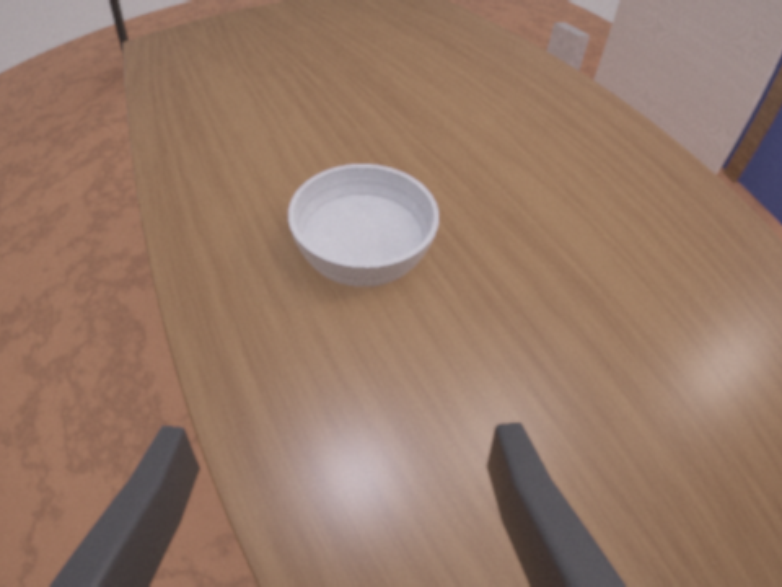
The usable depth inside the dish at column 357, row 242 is 3cm.
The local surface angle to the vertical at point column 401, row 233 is 90 degrees.
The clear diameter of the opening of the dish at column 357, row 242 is 11cm.
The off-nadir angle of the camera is 37 degrees.
